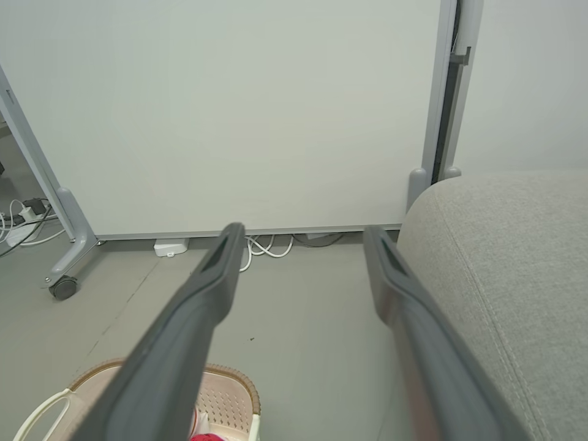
Operator: i need the depth for pixel (x=312, y=162)
Report lengths in metres. A rough figure will do.
Robot: approx. 0.72m
Operator: i need the depth for pixel (x=247, y=154)
Report lengths in metres. A rough figure will do.
Robot: approx. 0.72m
Operator: i need the depth for pixel (x=296, y=384)
Report lengths in metres. A rough figure will do.
Robot: approx. 0.55m
Operator: i need the depth for pixel (x=336, y=390)
Report lengths in metres. A rough figure will do.
Robot: approx. 0.53m
Operator: i need the depth for pixel (x=174, y=127)
Report lengths in metres. A rough figure will do.
Robot: approx. 0.70m
Operator: i need the depth for pixel (x=572, y=221)
Report lengths in metres. A rough figure will do.
Robot: approx. 0.29m
Operator: How far into the scene is pixel (x=125, y=218), counting from the camera, in metres? A rough figure will do.
Robot: approx. 0.86m
Operator: How long would a straight line from pixel (x=247, y=154) to pixel (x=174, y=127) be, in metres? A rough figure will do.
Robot: approx. 0.17m
